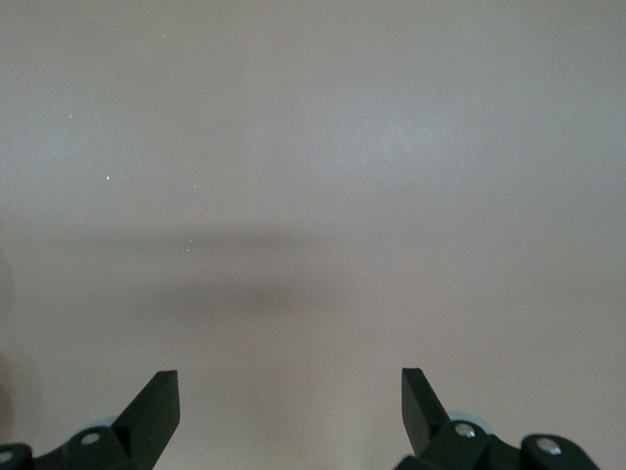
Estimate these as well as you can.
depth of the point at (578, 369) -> About 23.1 inches.
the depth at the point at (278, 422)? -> About 24.1 inches.
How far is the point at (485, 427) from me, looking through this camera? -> About 23.8 inches.
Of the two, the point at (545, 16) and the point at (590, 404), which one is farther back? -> The point at (590, 404).
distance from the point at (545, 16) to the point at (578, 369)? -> About 20.6 inches.
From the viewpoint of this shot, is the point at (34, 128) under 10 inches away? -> No.
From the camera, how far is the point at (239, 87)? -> About 21.2 inches.
